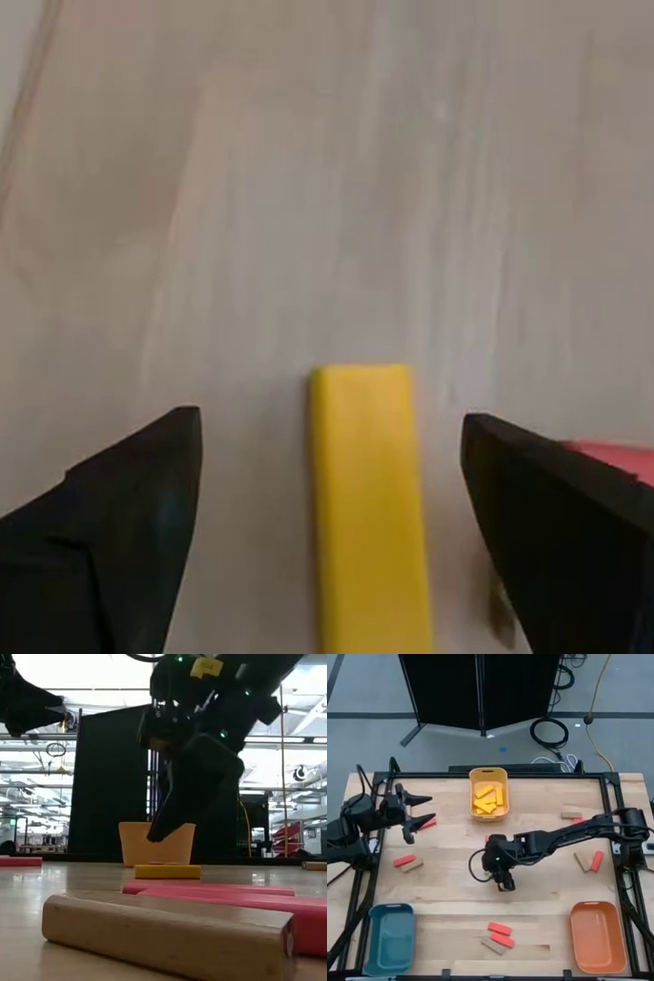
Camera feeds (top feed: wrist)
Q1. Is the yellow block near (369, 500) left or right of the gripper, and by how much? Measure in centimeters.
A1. Right by 1.1 cm

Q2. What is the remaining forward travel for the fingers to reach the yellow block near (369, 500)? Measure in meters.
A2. 0.019 m

